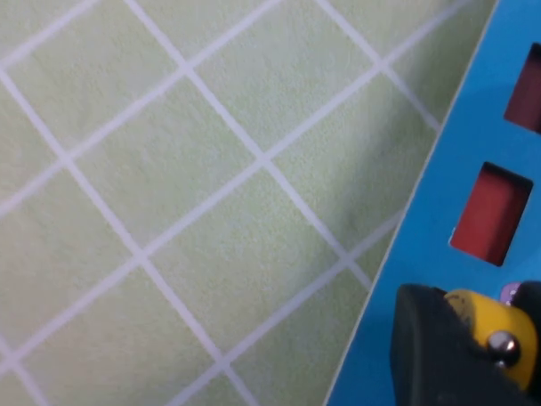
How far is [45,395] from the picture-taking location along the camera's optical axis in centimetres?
18.6

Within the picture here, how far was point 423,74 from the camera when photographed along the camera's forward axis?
8.10 inches

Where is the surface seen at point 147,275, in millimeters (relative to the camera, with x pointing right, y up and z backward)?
(-44, -26, -193)

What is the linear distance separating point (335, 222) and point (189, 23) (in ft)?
0.318

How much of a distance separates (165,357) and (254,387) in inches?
1.27

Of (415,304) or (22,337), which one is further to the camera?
(22,337)

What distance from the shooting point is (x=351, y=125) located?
0.204 metres

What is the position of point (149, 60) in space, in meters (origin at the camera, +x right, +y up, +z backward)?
(-0.047, 0.055, -0.210)

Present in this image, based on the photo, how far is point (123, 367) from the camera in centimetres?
18.7

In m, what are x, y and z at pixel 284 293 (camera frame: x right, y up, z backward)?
(0.005, -0.032, -0.190)

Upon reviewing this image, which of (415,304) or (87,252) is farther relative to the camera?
(87,252)

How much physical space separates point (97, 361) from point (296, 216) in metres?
0.086

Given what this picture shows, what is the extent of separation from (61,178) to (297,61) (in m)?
0.100

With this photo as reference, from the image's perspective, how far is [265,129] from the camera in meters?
0.205

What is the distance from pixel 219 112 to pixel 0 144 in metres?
0.085

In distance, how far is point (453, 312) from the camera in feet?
0.321

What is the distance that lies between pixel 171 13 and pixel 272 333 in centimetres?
12.9

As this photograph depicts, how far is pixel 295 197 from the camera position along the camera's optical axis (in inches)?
7.80

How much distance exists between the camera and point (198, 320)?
0.189m

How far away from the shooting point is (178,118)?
0.205 meters

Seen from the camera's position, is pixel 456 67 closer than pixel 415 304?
No
